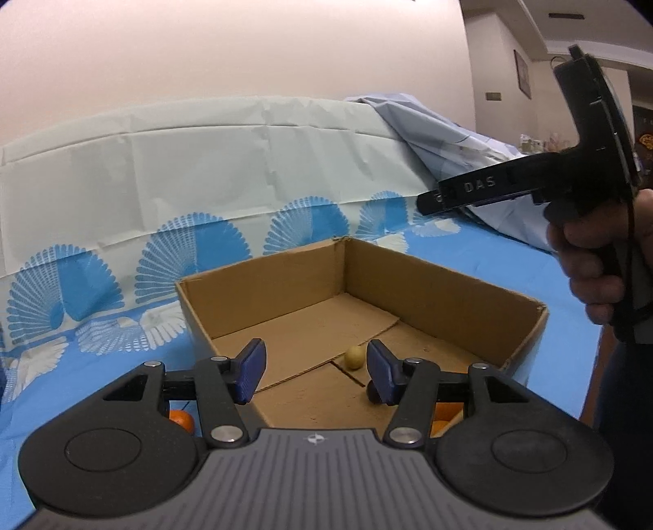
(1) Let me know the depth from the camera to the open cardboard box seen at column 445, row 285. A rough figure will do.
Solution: 37 centimeters
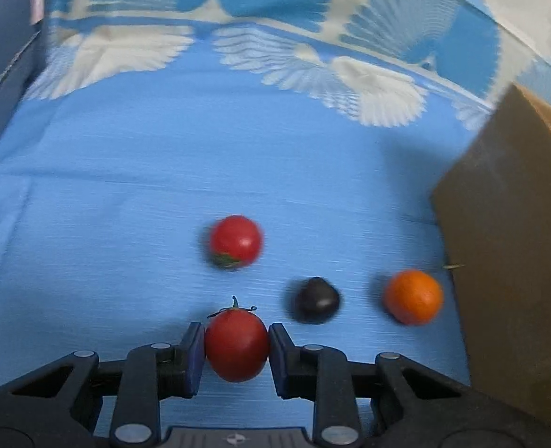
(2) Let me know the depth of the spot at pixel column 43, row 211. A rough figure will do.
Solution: 20 centimeters
